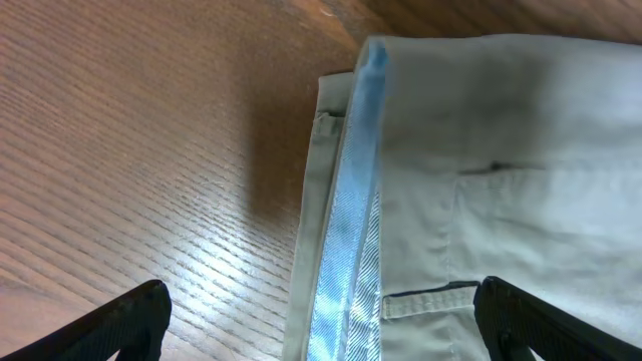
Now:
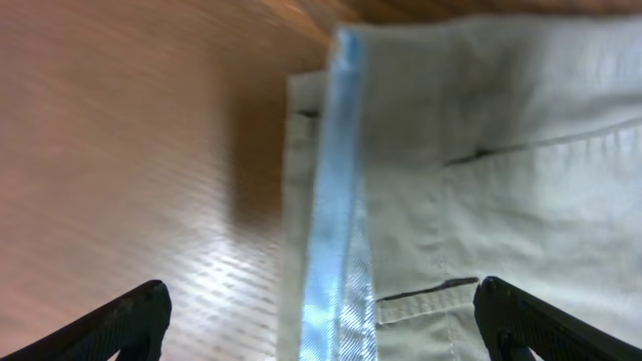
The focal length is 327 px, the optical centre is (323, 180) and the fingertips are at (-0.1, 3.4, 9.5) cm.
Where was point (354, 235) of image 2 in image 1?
[368, 231]
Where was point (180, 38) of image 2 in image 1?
[217, 33]
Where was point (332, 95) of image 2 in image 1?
[358, 97]
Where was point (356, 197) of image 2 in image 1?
[374, 195]
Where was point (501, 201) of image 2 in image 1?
[509, 211]
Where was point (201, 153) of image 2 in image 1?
[228, 143]
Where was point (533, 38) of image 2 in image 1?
[560, 60]
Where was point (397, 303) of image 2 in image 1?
[403, 300]
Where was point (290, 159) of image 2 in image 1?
[313, 155]
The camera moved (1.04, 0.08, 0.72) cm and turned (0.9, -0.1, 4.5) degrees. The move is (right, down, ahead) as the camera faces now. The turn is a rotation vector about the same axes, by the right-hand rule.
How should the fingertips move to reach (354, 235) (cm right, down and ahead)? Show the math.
Match in image 1: (368, 231)
Lens distortion: small
Without the rotation = (368, 231) rotated by (-0.9, 0.1, -4.5) degrees = (373, 233)
Disparity in x = 373 − 354 = 19 px
Pixels from centre = 373 − 323 = 50 px
Depth = (focal length × move right − pixels from centre × move ahead) / disparity = (327 × 1.04 − 50 × 0.72) / 19 = (340.08 − 36) / 19 = 304.08 / 19 = 16.0 cm
Right of the camera = (x − centre x) × depth / focal length = (354 − 323) × 16.0 / 327 = 1.5 cm
Down from the camera = (y − centre y) × depth / focal length = (235 − 180) × 16.0 / 327 = 2.7 cm
Offset = (right, down, depth) − fingertips = (1.5, 2.7, 16.0) − (-0.1, 3.4, 9.5) = (1.6, -0.7, 6.5) cm
Is that point where the fingertips would close? no
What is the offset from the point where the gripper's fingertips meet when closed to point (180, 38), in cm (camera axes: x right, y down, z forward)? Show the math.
Match in image 1: (217, 33)
Lens distortion: small
Without the rotation = (217, 33) rotated by (-0.9, 0.1, -4.5) degrees = (207, 48)
Disparity in x = 207 − 180 = 27 px
Pixels from centre = 207 − 323 = -116 px
Depth = (focal length × move right − pixels from centre × move ahead) / disparity = (327 × 1.04 − (-116) × 0.72) / 27 = (340.08 − (-83.52)) / 27 = 423.6 / 27 = 15.7 cm
Right of the camera = (x − centre x) × depth / focal length = (180 − 323) × 15.7 / 327 = -6.9 cm
Down from the camera = (y − centre y) × depth / focal length = (38 − 180) × 15.7 / 327 = -6.8 cm
Offset = (right, down, depth) − fingertips = (-6.9, -6.8, 15.7) − (-0.1, 3.4, 9.5) = (-6.8, -10.2, 6.2) cm
Is that point where the fingertips would close? no
